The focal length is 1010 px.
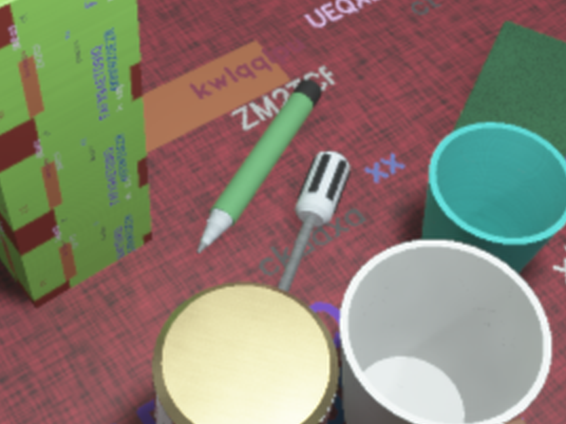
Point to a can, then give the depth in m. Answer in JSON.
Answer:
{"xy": [241, 401], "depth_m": 0.387}

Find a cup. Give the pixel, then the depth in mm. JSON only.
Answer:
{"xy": [497, 193], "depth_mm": 540}

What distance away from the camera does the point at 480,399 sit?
1.599 feet

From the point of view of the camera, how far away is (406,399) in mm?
507

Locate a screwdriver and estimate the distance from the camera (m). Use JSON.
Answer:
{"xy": [315, 205], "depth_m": 0.545}

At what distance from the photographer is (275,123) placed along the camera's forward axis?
1.903ft

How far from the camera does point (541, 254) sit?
0.564 m

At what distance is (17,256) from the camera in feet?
1.581

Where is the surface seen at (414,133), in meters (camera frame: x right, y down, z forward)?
(0.078, -0.046, 0.602)

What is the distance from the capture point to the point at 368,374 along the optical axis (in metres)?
0.512

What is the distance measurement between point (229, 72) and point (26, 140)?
0.224 metres

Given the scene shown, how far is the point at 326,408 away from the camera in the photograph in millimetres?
392

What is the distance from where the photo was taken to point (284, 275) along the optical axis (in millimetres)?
528

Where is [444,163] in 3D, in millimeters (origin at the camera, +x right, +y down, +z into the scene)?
(81, -24, 510)
